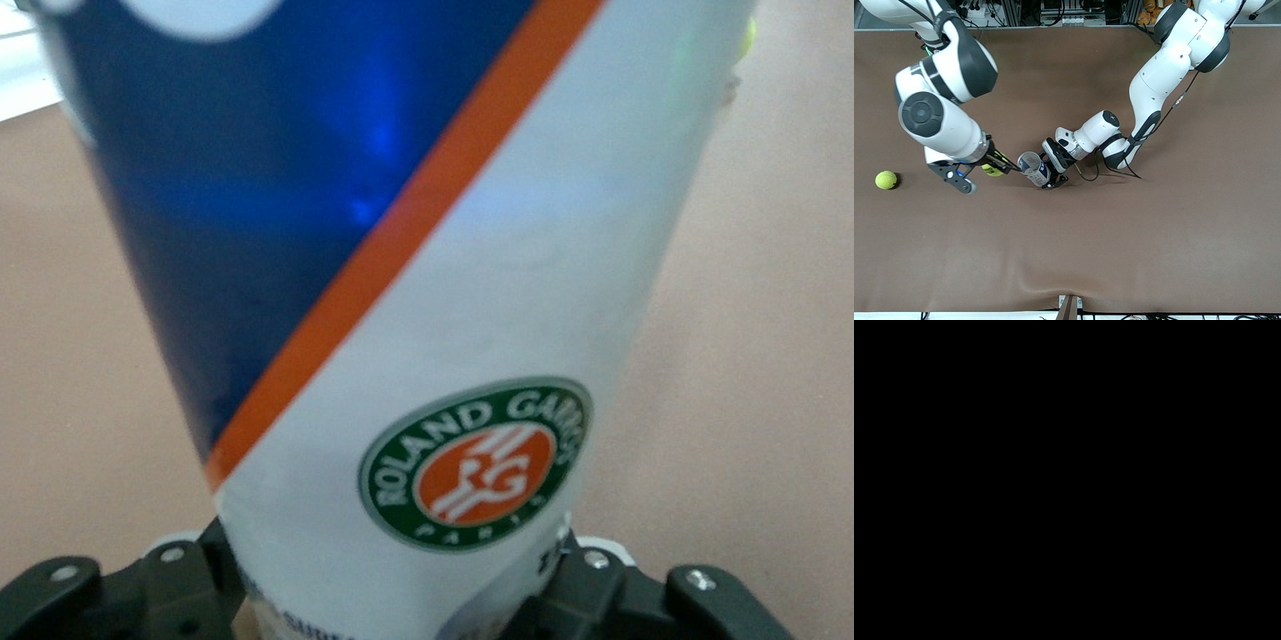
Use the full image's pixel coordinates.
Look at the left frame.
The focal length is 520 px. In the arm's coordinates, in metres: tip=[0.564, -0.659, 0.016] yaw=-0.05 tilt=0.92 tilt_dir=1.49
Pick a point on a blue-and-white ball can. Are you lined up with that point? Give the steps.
Blue-and-white ball can: pixel (401, 307)
Spot straight below the gripper: (399, 543)
Offset right in the image ~ 0.004 m
Offset up in the image ~ -0.033 m, after correcting for the viewing angle (in raw pixels, the point is above the landing spot)
Image right, in the arm's axes = (cos(yaw), sin(yaw)) = (cos(-0.05), sin(-0.05)) = (0.999, -0.050)
Image up, in the arm's axes = (-sin(yaw), cos(yaw)) = (0.050, 0.999)
Move = offset right * image right + offset up * image up = 0.004 * (0.999, -0.050) + (-0.033) * (0.050, 0.999) = (0.002, -0.033) m
New position = tip + move = (0.564, -0.659) + (0.002, -0.033) = (0.566, -0.692) m
Length of the move = sqrt(0.002**2 + (-0.033)**2) = 0.033 m
Lined up (within 0.02 m)? 0.033 >= 0.02, so no
